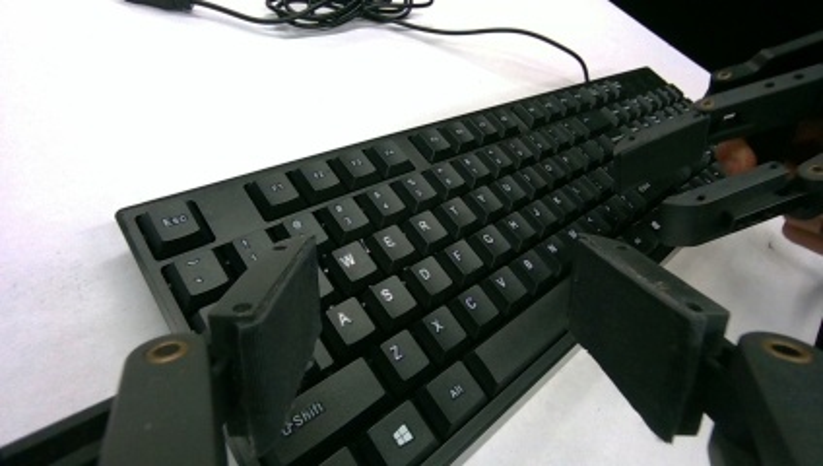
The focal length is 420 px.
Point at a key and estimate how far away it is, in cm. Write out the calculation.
Location: (173, 228)
Opposite edges: (162, 205), (185, 250)
Span in pixels = √((185 - 162)² + (250 - 205)²) = 51 px
True span ≈ 1.8 cm
Depth = focal length × true span / span in pixels = 420 × 1.8 / 51 = 14.8 cm
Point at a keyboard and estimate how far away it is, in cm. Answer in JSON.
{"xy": [447, 208], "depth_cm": 18.5}
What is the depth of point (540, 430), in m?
0.160
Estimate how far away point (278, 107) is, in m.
0.222
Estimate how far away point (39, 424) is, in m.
0.113
